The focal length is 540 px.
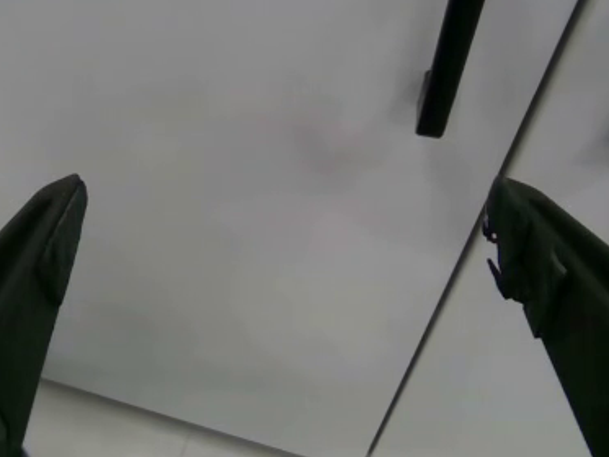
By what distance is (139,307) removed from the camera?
0.42m

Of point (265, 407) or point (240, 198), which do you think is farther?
point (265, 407)

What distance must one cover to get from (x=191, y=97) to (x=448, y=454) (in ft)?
1.26

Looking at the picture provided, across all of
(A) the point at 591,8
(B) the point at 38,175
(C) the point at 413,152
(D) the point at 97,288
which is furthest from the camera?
(D) the point at 97,288

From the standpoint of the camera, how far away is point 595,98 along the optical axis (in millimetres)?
217

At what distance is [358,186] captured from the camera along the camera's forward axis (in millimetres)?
277

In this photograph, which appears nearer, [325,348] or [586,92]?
[586,92]

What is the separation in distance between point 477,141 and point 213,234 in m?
0.17

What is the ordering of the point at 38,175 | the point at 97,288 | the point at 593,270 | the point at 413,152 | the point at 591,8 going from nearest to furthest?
the point at 593,270 → the point at 591,8 → the point at 413,152 → the point at 38,175 → the point at 97,288

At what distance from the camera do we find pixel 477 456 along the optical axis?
46.6 centimetres

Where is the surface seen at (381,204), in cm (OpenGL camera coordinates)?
(3.9, 1.2, -28.2)

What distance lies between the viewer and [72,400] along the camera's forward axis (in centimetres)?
63.4

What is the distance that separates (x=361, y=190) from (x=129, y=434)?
496 millimetres

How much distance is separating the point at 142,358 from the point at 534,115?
0.40 meters

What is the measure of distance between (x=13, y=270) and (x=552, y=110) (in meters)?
0.21

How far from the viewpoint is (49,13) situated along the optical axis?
23.2 centimetres

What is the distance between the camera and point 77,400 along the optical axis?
2.081ft

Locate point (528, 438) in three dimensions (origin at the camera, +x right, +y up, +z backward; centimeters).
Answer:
(16.7, -15.8, -42.6)

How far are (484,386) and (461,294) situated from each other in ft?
0.33

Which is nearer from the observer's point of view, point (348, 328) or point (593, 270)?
point (593, 270)

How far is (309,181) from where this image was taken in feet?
0.92

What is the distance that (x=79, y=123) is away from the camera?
282 millimetres

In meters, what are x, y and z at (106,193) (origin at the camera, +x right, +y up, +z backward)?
(-0.124, 0.022, -0.321)
